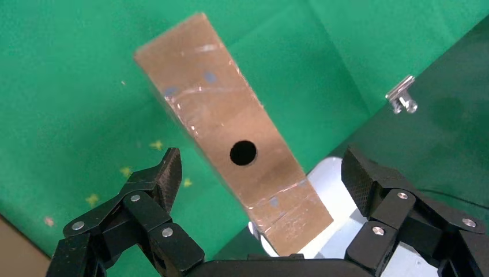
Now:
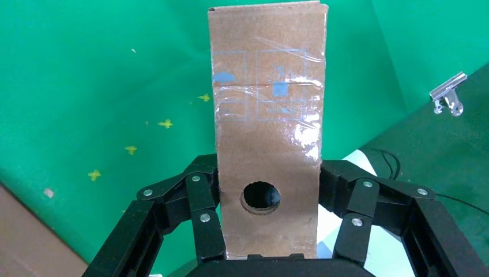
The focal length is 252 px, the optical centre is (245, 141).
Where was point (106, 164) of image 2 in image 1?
[103, 188]
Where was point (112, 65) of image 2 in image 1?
[104, 96]
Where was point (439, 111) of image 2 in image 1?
[398, 110]
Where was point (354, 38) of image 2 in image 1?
[313, 55]
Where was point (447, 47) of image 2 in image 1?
[392, 55]
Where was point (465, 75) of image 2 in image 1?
[413, 77]
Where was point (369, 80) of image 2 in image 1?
[332, 89]
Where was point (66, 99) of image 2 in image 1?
[63, 130]
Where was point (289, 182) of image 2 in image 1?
[264, 156]
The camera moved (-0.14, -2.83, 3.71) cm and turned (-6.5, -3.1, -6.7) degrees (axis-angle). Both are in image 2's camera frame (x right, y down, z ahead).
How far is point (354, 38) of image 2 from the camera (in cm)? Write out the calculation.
Same point in image 1: (313, 55)
Lens distortion: small
Corrected for the turn = (313, 55) rotated by (6.5, 3.1, 6.7) degrees = (343, 30)
Parallax in x = 343 − 354 = -11 px
Pixels from centre = 343 − 245 = 98 px
Depth = (focal length × move right − pixels from centre × move ahead) / parallax = (252 × (-0.14) − 98 × 3.71) / (-11) = (-35.28 − 363.58) / (-11) = -398.86 / (-11) = 36.3 cm
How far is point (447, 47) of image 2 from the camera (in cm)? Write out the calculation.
Same point in image 1: (392, 55)
Lens distortion: small
Corrected for the turn = (392, 55) rotated by (6.5, 3.1, 6.7) degrees = (430, 38)
Parallax in x = 430 − 447 = -17 px
Pixels from centre = 430 − 245 = 185 px
Depth = (focal length × move right − pixels from centre × move ahead) / parallax = (252 × (-0.14) − 185 × 3.71) / (-17) = (-35.28 − 686.35) / (-17) = -721.63 / (-17) = 42.4 cm
